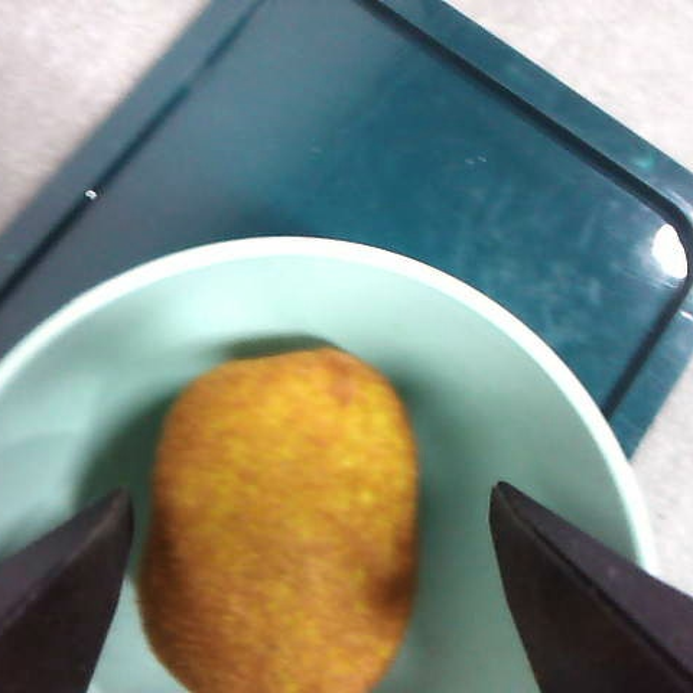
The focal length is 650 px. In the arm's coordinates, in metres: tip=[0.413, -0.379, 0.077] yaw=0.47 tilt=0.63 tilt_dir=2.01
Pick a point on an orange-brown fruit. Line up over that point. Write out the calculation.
Orange-brown fruit: at (282, 521)
Spot straight below the gripper: (319, 504)
Error right in the image ≈ -0.007 m
Error up in the image ≈ -0.003 m
Image right, in the arm's axes = (cos(yaw), sin(yaw)) = (cos(0.47), sin(0.47)) = (0.892, 0.453)
Image up, in the arm's axes = (-sin(yaw), cos(yaw)) = (-0.453, 0.892)
Move = error right * image right + error up * image up = -0.007 * (0.892, 0.453) + (-0.003) * (-0.453, 0.892) = (-0.005, -0.006) m
Target = tip + move = (0.413, -0.379) + (-0.005, -0.006) = (0.408, -0.385) m
Distance to move = sqrt((-0.005)^2 + (-0.006)^2) = 0.008 m
Lined up before moving (within 0.02 m)? 0.008 < 0.02, so yes
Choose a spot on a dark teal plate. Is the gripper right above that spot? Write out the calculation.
Dark teal plate: at (419, 160)
Spot straight below the gripper: (319, 504)
Error right in the image ≈ 0.029 m
Error up in the image ≈ 0.094 m
Image right, in the arm's axes = (cos(yaw), sin(yaw)) = (cos(0.47), sin(0.47)) = (0.892, 0.453)
Image up, in the arm's axes = (-sin(yaw), cos(yaw)) = (-0.453, 0.892)
Move = error right * image right + error up * image up = 0.029 * (0.892, 0.453) + 0.094 * (-0.453, 0.892) = (-0.017, 0.097) m
Target = tip + move = (0.413, -0.379) + (-0.017, 0.097) = (0.396, -0.282) m
Distance to move = sqrt((-0.017)^2 + 0.097^2) = 0.098 m
Lined up (within 0.02 m)? 0.098 >= 0.02, so no
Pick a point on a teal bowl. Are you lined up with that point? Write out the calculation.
Teal bowl: at (520, 419)
Spot straight below the gripper: (319, 504)
Error right in the image ≈ 0.037 m
Error up in the image ≈ 0.015 m
Image right, in the arm's axes = (cos(yaw), sin(yaw)) = (cos(0.47), sin(0.47)) = (0.892, 0.453)
Image up, in the arm's axes = (-sin(yaw), cos(yaw)) = (-0.453, 0.892)
Move = error right * image right + error up * image up = 0.037 * (0.892, 0.453) + 0.015 * (-0.453, 0.892) = (0.026, 0.030) m
Target = tip + move = (0.413, -0.379) + (0.026, 0.030) = (0.439, -0.349) m
Distance to move = sqrt(0.026^2 + 0.030^2) = 0.040 m
Lined up (within 0.02 m)? 0.040 >= 0.02, so no
